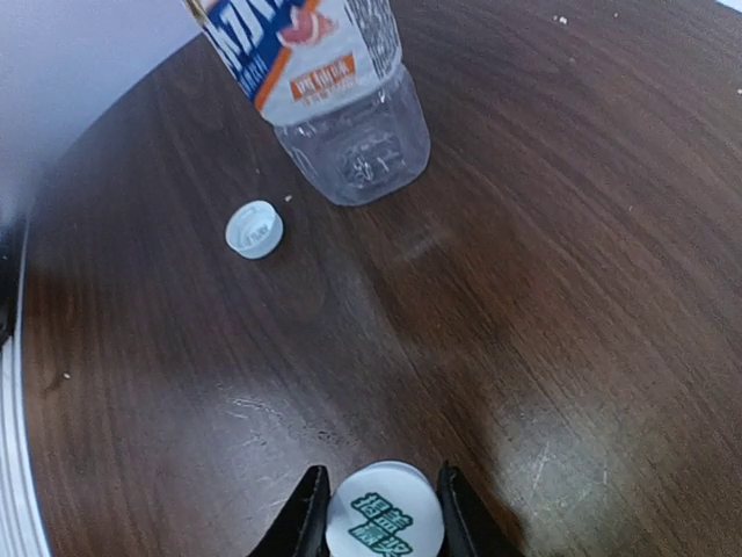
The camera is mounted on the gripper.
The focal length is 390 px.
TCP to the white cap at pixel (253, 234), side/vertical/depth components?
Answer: Left: 6.8 centimeters, up: 2.5 centimeters, forward: 13.3 centimeters
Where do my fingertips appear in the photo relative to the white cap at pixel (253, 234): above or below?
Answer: Below
